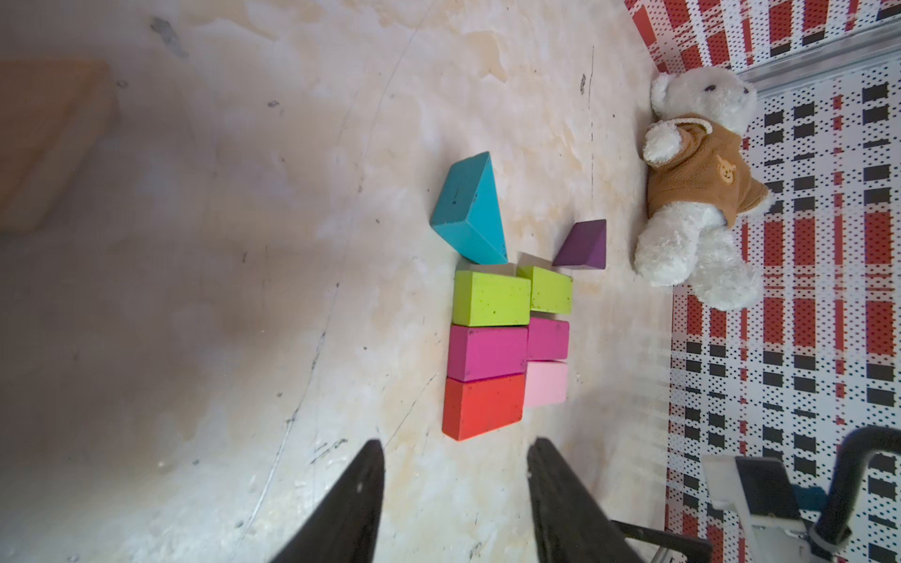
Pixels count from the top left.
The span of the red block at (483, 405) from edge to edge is 1.2 inches.
